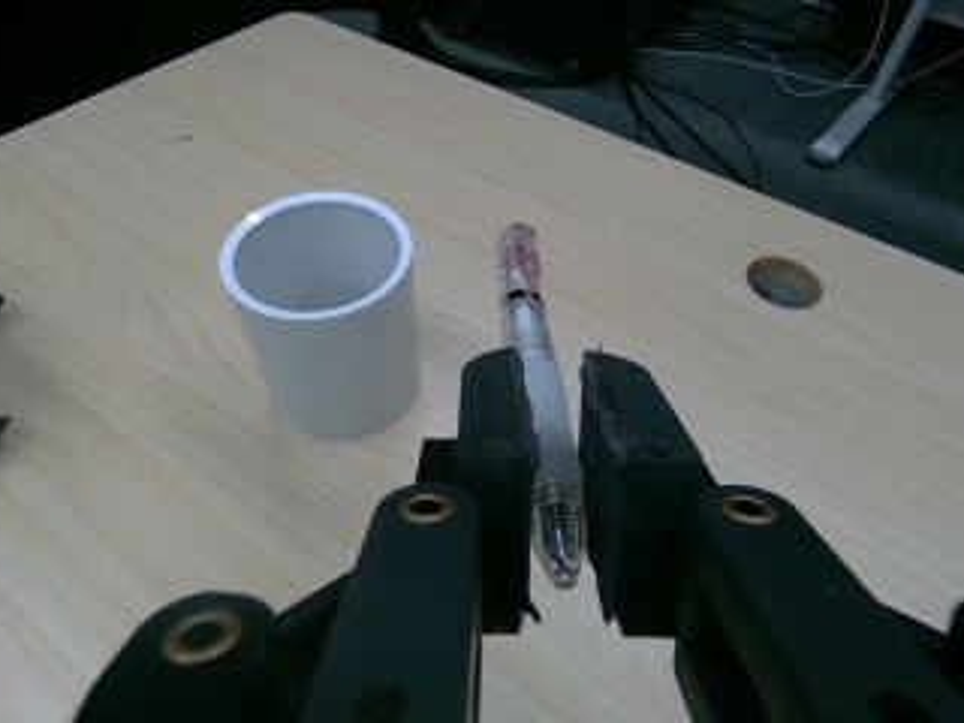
Question: What's the actual width across the white cup at (317, 248) (metres)? Tell me briefly.
Answer: I'd estimate 0.075 m.

Question: Give me the longest visible dimension of the white cup at (317, 248). Answer in metres. Tell me briefly.
Answer: That's around 0.122 m.

Question: How do the pen at (558, 528) and the white cup at (317, 248) compare, which is closer to the camera? Tell me briefly.
Answer: It looks like the pen is nearer.

